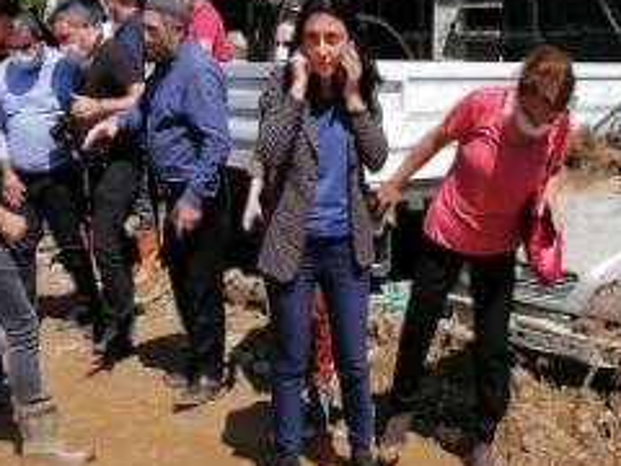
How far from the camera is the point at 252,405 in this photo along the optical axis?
5029mm

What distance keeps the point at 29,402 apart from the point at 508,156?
2179mm

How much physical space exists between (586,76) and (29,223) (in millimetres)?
3244

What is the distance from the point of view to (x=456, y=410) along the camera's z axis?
15.4ft

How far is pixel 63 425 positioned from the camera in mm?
4949

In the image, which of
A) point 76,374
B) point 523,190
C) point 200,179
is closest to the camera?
point 523,190

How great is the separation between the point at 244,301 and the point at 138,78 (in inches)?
59.5

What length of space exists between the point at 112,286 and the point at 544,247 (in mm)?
2464

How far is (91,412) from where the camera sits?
5.09 m

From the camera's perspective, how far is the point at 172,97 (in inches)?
188

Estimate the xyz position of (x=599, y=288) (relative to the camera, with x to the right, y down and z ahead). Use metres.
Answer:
(1.16, 0.22, 4.15)

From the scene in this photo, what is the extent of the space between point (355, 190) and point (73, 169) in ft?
7.82

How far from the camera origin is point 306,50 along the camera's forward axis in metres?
3.83

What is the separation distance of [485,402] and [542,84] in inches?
49.4

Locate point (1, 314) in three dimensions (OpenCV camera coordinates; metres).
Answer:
(-1.19, 0.32, 4.30)

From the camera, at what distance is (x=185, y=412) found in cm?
499

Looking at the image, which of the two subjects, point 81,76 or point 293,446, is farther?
point 81,76

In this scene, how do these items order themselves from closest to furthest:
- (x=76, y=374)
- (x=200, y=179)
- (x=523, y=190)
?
1. (x=523, y=190)
2. (x=200, y=179)
3. (x=76, y=374)

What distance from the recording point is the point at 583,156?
5.37m

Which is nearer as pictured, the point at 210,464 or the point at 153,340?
the point at 210,464

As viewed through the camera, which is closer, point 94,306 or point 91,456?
point 91,456

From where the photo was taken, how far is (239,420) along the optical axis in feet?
16.0

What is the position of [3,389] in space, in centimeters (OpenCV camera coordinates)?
(-141, 73, 514)
